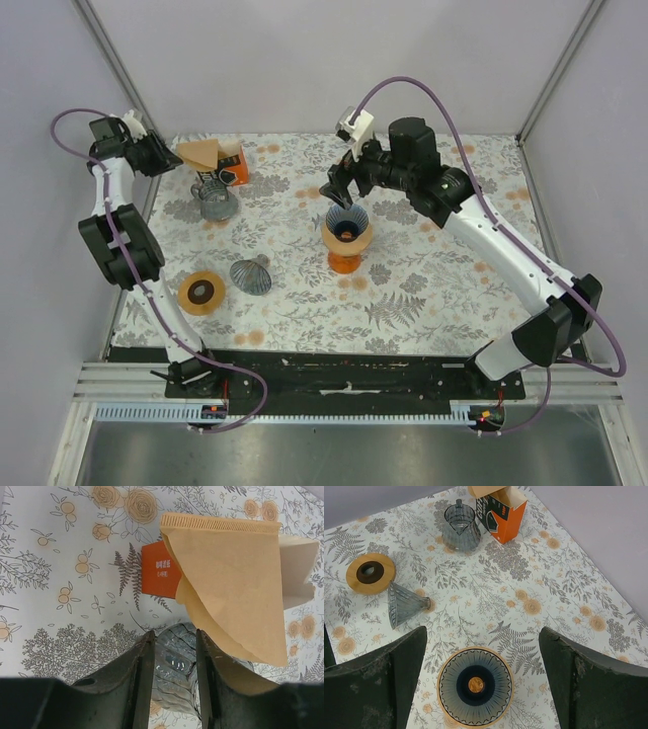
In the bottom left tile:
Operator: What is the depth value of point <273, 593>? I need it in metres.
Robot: 0.178 metres or so.
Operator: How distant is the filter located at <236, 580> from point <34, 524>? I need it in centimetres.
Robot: Looks like 19.7 centimetres.
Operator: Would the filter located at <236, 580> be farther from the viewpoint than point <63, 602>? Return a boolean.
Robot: false
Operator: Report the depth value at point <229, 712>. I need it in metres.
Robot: The camera is 0.055 metres from point <229, 712>.
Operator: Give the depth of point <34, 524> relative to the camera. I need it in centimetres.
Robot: The camera is 23.4 centimetres from point <34, 524>.
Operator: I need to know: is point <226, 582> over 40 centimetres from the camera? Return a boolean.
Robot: false
